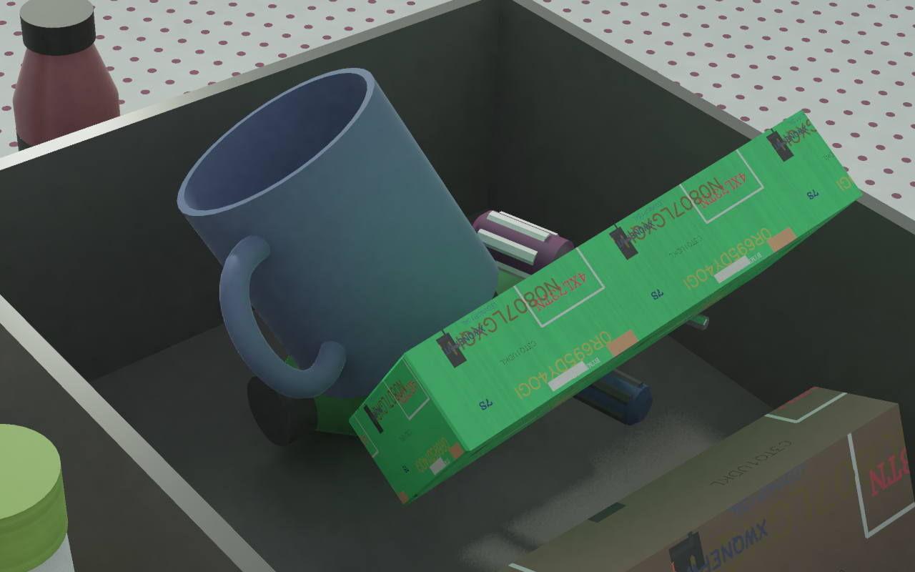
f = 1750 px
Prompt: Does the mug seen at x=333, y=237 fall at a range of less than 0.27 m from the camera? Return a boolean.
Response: False

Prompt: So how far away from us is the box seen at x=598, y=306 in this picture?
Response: Roughly 0.552 m

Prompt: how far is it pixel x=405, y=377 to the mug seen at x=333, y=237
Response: Roughly 0.082 m

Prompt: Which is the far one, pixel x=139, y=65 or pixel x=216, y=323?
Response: Pixel x=139, y=65

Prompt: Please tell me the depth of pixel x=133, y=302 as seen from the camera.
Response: Roughly 0.736 m

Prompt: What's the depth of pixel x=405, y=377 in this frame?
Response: Roughly 0.537 m

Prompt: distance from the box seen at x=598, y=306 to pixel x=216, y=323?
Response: Roughly 0.270 m

